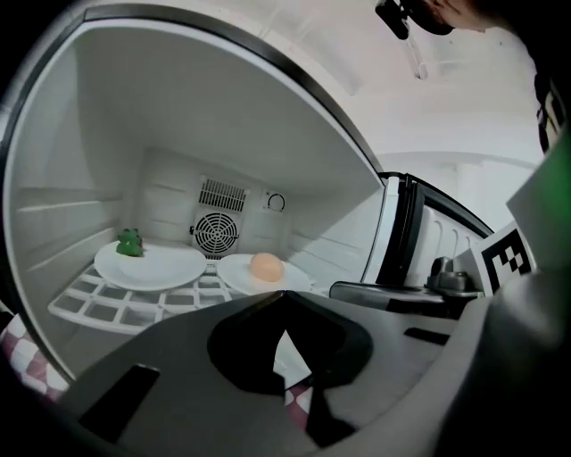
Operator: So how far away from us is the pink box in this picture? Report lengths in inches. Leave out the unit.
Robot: not in frame
